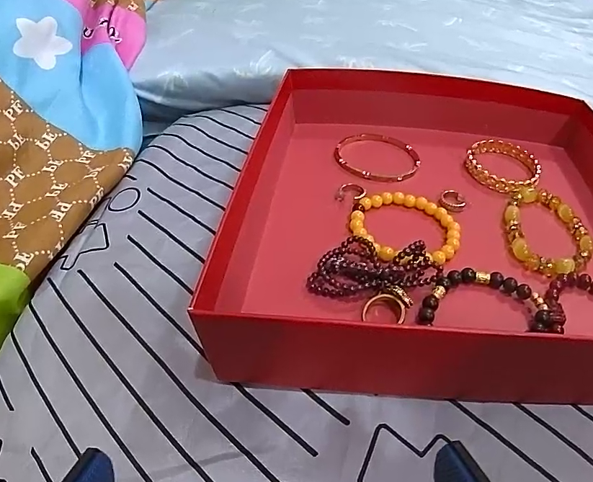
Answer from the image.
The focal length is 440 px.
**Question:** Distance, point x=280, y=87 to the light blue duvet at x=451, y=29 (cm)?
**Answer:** Approx. 28.4cm

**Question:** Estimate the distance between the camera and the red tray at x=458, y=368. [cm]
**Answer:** Approx. 15.1cm

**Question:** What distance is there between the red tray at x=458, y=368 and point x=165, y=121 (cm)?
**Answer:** Approx. 35.6cm

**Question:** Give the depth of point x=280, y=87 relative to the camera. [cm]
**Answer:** Approx. 29.9cm

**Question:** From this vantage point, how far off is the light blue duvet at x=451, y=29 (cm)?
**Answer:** Approx. 45.5cm

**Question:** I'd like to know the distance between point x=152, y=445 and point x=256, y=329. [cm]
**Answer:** Approx. 7.0cm

